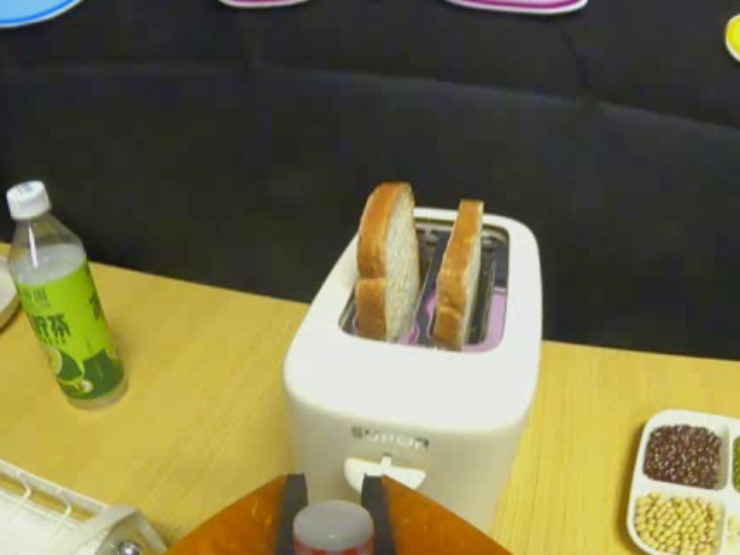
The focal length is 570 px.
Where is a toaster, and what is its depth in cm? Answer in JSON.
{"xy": [407, 410], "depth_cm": 24.0}
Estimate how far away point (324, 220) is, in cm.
60.8
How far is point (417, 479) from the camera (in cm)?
24.2
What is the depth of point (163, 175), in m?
0.623
